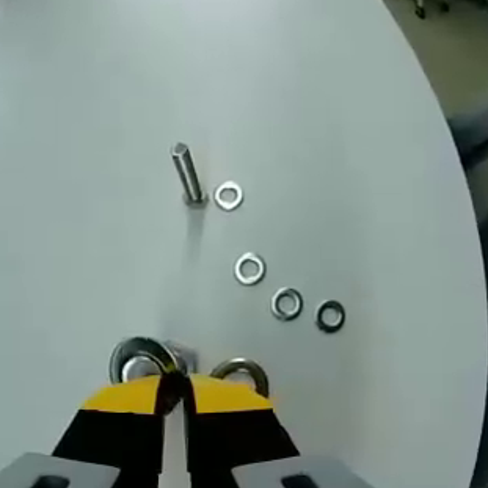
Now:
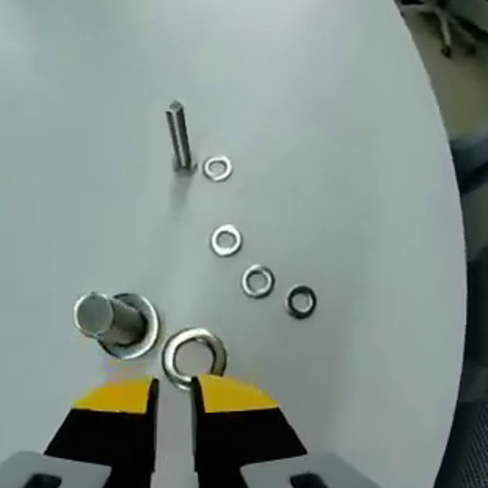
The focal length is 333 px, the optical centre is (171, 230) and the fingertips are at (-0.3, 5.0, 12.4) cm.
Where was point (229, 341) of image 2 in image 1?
[267, 366]
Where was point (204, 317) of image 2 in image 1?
[240, 346]
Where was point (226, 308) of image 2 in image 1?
[260, 334]
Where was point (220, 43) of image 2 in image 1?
[203, 58]
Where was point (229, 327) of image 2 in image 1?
[266, 352]
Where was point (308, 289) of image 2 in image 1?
[335, 303]
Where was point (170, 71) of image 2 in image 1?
[159, 98]
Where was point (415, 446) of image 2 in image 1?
[448, 444]
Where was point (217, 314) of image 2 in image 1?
[252, 341]
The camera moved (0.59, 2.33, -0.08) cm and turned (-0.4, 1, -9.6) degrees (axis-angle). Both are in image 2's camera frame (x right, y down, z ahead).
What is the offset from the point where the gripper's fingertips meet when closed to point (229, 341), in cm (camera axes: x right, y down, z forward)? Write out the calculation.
In image 1: (267, 366)
Lens distortion: too large to triangulate
Depth by eye: about 17.9 cm
Right of the camera: about 3.3 cm
Down from the camera: about 6.3 cm
Offset = (right, down, depth) - fingertips = (3.3, 6.3, 17.9) - (-0.3, 5.0, 12.4) = (3.6, 1.3, 5.5) cm
Between the fingers? no
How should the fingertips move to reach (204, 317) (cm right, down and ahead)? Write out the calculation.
In image 1: (240, 346)
Lens distortion: too large to triangulate
Depth by eye: about 18.6 cm
Right of the camera: about 1.9 cm
Down from the camera: about 5.0 cm
Offset = (right, down, depth) - fingertips = (1.9, 5.0, 18.6) - (-0.3, 5.0, 12.4) = (2.2, 0.0, 6.2) cm
Between the fingers? no
